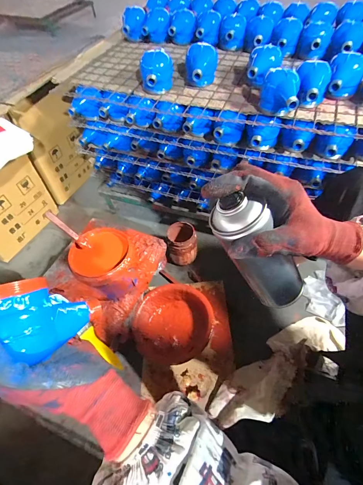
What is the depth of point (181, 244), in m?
0.902
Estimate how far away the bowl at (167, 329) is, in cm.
79.4
